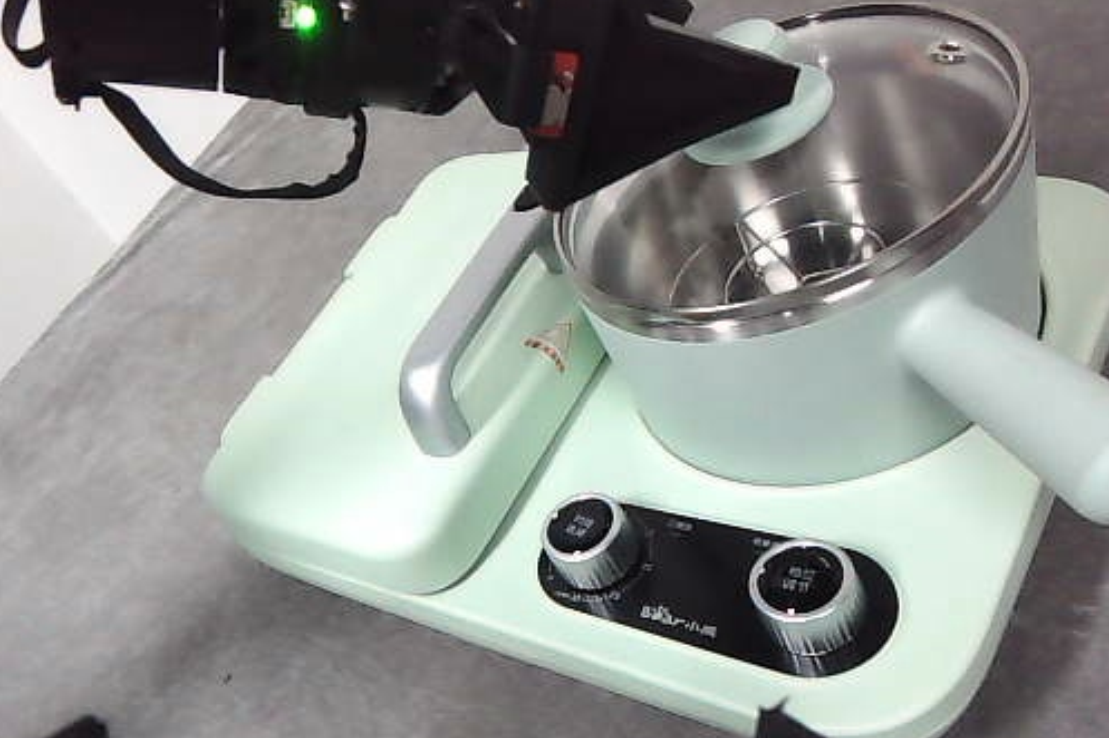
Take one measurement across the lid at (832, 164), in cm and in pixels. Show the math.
True size ≈ 14.7 cm
Edge pixels: (641, 332), (990, 26)
Apparent size = √((990 - 641)² + (332 - 26)²) = 464 px
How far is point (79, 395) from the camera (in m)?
0.827
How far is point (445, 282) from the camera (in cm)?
50.0
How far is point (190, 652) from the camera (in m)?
0.566
